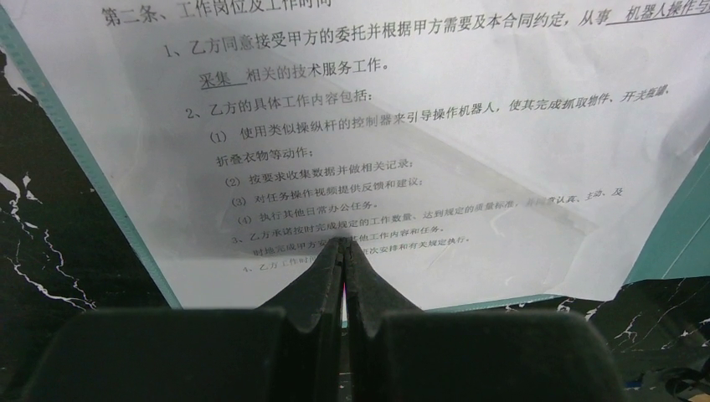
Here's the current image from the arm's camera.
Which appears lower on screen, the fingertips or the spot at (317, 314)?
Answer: the spot at (317, 314)
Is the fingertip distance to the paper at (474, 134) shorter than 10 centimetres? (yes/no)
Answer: yes
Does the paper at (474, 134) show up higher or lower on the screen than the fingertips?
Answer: higher
